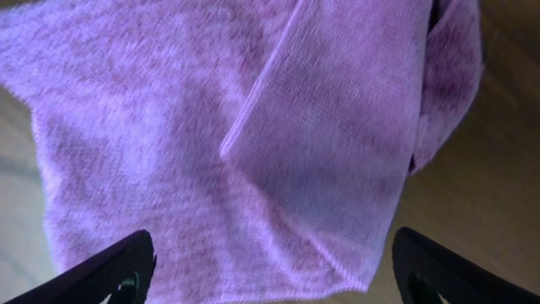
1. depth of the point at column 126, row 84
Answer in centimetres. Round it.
about 14 centimetres
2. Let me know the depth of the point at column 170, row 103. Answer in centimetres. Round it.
about 14 centimetres
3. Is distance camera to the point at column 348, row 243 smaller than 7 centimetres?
no
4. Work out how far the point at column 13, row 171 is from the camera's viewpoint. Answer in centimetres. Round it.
about 16 centimetres
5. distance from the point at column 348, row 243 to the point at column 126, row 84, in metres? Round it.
about 0.14 metres
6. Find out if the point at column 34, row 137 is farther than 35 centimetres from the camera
no
